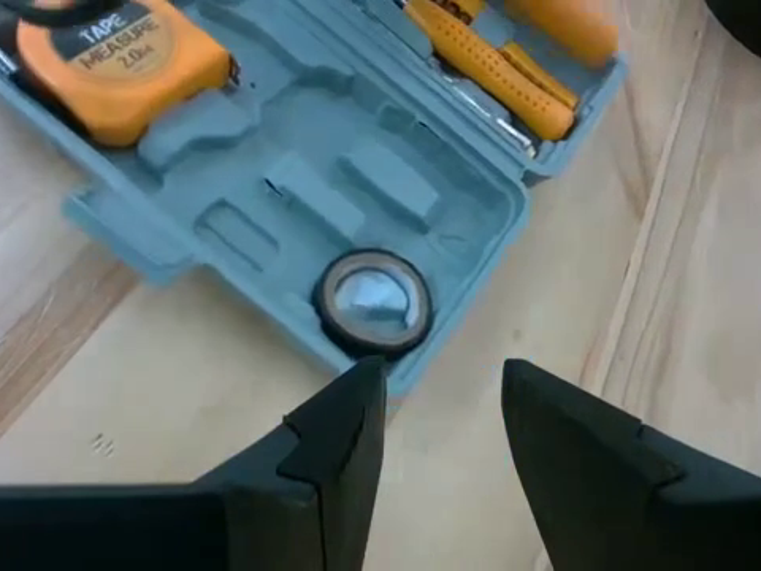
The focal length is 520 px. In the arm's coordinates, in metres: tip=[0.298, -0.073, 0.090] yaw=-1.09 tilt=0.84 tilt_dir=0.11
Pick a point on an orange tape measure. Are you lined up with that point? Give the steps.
Orange tape measure: at (103, 56)
Spot straight below the gripper: (340, 438)
Offset right in the image ≈ -0.101 m
Offset up in the image ≈ 0.122 m
Image right, in the arm's axes = (cos(yaw), sin(yaw)) = (cos(-1.09), sin(-1.09)) = (0.462, -0.887)
Image up, in the arm's axes = (-sin(yaw), cos(yaw)) = (0.887, 0.462)
Move = offset right × image right + offset up × image up = -0.101 × (0.462, -0.887) + 0.122 × (0.887, 0.462) = (0.062, 0.146) m
Goal = tip + move = (0.298, -0.073) + (0.062, 0.146) = (0.360, 0.073) m
Length of the move = √(0.062² + 0.146²) = 0.159 m
Lined up (within 0.02 m)? 0.159 ≥ 0.02, so no
